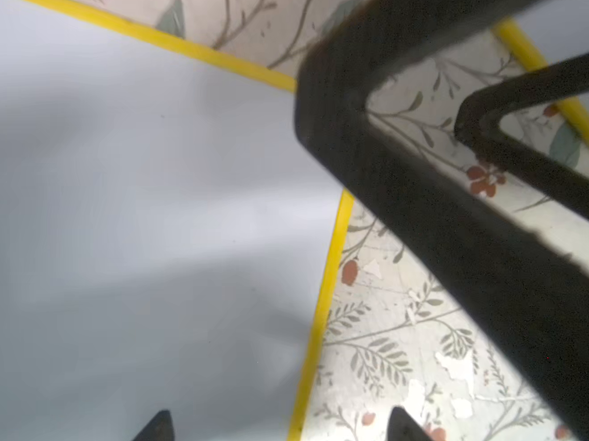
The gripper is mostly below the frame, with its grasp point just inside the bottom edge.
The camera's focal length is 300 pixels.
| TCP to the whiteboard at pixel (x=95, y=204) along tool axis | 2.1 inches. |
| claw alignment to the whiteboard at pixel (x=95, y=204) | Left: 2.9 inches, then up: 2.0 inches. |
